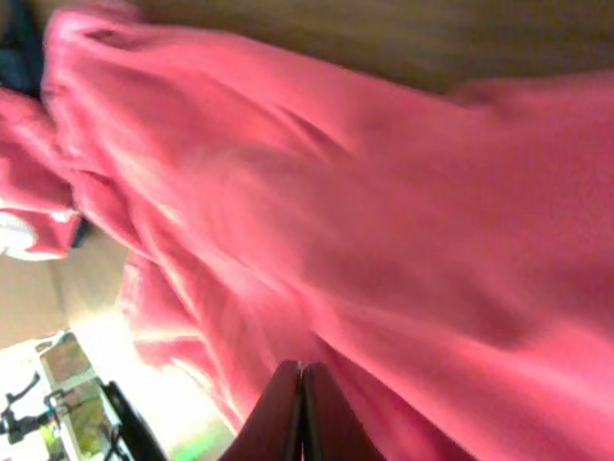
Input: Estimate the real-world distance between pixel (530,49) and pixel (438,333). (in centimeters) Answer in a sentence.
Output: The vector from pixel (530,49) to pixel (438,333) has a length of 7.9 centimeters.
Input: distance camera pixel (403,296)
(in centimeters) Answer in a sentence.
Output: Looking through the camera, pixel (403,296) is about 13.0 centimeters away.
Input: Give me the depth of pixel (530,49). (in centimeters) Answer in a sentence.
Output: Relative to the camera, pixel (530,49) sits at a depth of 9.6 centimeters.
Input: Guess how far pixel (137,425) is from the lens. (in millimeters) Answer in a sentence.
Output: Looking through the camera, pixel (137,425) is about 578 millimeters away.
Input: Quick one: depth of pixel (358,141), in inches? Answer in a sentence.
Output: Looking through the camera, pixel (358,141) is about 5.4 inches away.
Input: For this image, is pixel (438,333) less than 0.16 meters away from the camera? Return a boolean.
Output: true
